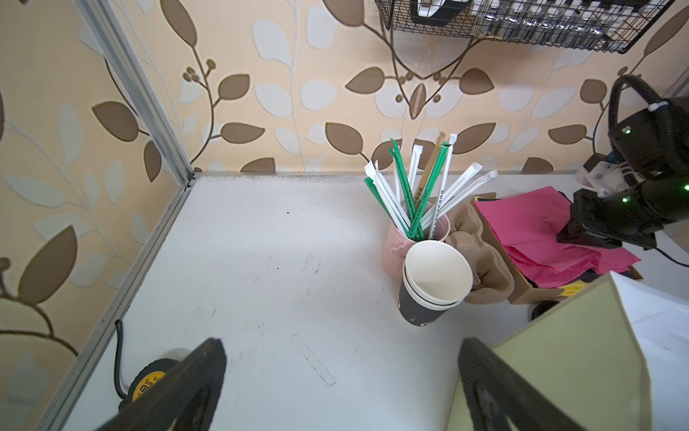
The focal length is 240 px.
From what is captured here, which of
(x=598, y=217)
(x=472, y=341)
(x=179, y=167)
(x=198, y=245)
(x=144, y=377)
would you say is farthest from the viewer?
(x=179, y=167)

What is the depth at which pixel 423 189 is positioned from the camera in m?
0.390

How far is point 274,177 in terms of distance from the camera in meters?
0.628

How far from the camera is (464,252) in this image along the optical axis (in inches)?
17.14

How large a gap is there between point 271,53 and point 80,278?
0.504m

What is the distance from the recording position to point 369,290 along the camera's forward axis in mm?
435

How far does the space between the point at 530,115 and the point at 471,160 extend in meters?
0.156

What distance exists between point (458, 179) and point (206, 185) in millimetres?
574

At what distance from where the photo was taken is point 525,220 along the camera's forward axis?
48.4 cm

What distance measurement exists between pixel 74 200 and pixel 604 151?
1211 millimetres

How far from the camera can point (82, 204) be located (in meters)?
0.405

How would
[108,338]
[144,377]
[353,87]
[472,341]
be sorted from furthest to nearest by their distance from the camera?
1. [353,87]
2. [108,338]
3. [144,377]
4. [472,341]

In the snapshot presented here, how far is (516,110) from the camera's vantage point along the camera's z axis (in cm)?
57.9

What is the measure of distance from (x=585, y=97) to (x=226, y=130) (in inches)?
33.73

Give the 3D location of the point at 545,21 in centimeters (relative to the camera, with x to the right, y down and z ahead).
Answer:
(27.4, -24.7, 32.6)

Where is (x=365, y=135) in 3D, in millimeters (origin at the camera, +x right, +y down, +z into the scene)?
(55, -189, 610)

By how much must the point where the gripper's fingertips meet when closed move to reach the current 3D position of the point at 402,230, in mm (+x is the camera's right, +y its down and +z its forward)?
(93, -30, 284)

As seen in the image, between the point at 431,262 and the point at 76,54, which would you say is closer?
the point at 431,262

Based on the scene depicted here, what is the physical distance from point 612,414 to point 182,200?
28.14 inches

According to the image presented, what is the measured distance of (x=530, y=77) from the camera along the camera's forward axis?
20.81 inches

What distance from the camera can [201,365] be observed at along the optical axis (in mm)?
79

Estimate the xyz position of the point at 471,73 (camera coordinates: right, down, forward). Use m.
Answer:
(0.276, -0.287, 0.519)

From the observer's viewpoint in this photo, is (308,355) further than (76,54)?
No

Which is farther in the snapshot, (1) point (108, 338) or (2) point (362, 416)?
(1) point (108, 338)

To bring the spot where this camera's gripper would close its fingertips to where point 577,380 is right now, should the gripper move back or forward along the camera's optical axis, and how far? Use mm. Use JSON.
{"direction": "forward", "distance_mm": 63}

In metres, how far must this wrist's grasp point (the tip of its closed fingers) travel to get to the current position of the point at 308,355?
0.314

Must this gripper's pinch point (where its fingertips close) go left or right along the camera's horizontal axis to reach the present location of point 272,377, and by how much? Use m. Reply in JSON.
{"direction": "left", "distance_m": 0.102}
